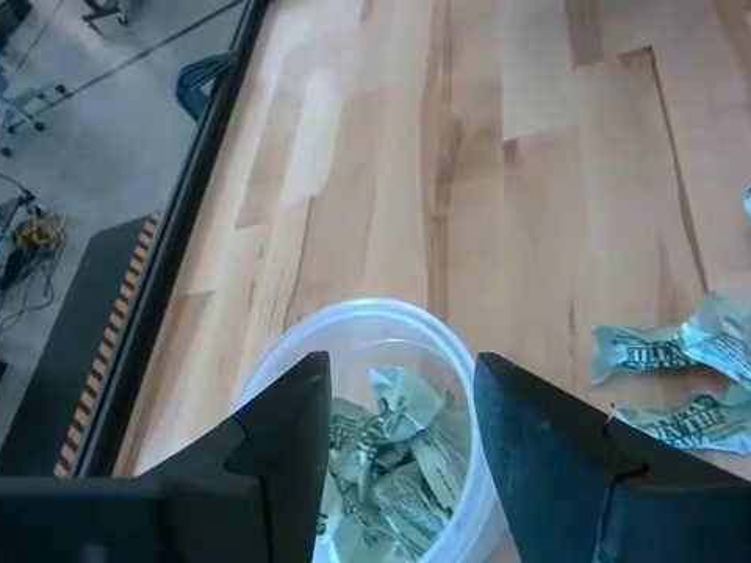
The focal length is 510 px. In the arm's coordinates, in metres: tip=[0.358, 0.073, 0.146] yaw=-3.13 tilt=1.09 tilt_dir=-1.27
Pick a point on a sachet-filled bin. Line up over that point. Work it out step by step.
Sachet-filled bin: pixel (263, 363)
Where the gripper would land: (547, 517)
Error right in the image: about -0.082 m
Error up in the image: about 0.049 m
Image right, in the arm's axes = (cos(yaw), sin(yaw)) = (cos(-3.13), sin(-3.13)) = (-1.000, -0.012)
Image up, in the arm's axes = (-sin(yaw), cos(yaw)) = (0.012, -1.000)
Move = error right * image right + error up * image up = -0.082 * (-1.000, -0.012) + 0.049 * (0.012, -1.000) = (0.083, -0.048) m
New position = tip + move = (0.358, 0.073) + (0.083, -0.048) = (0.441, 0.025) m
Distance to move = sqrt(0.083^2 + (-0.048)^2) = 0.096 m
Lined up before moving (within 0.02 m)? 0.096 >= 0.02, so no
